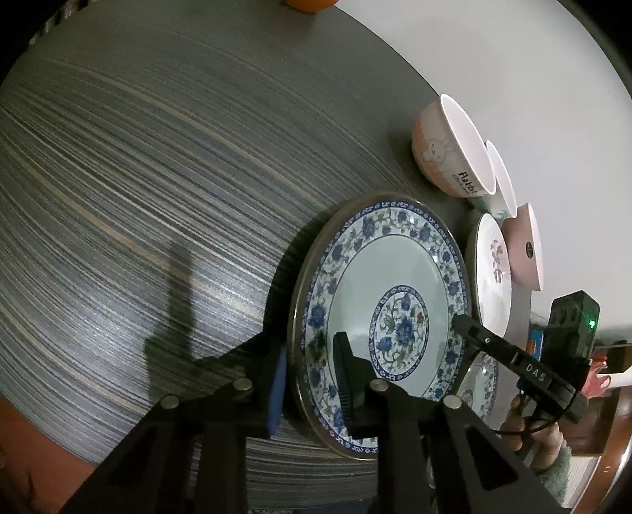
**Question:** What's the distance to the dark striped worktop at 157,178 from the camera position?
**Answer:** 11.6cm

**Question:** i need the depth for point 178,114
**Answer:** 12.4cm

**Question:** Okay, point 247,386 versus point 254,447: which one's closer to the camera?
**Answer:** point 247,386

